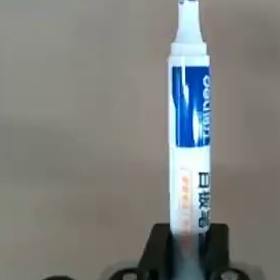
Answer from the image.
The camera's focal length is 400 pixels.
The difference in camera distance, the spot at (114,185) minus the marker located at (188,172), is 11.5 centimeters.
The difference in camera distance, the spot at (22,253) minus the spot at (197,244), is 13.3 centimeters.
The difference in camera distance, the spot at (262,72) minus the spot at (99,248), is -4.9 centimeters.
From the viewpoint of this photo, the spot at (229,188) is 24.6 centimeters away.
